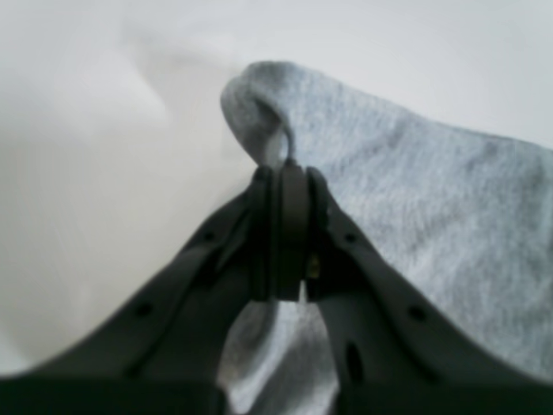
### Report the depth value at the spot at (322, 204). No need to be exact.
around 10 cm

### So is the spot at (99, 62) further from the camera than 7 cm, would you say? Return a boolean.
true

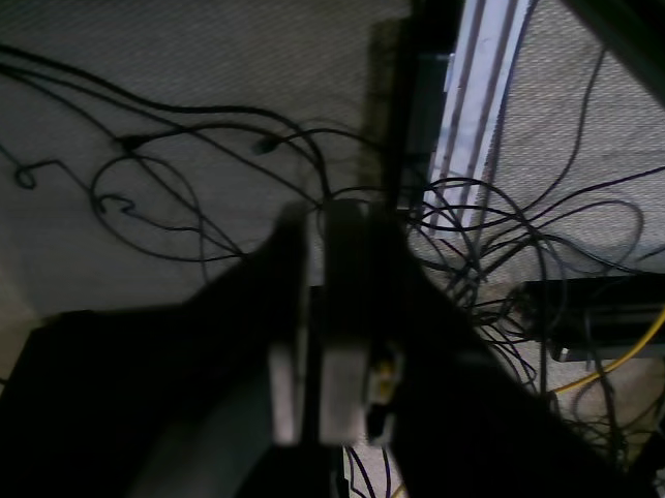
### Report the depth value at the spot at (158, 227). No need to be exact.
around 71 cm

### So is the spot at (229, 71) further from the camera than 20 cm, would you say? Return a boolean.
true

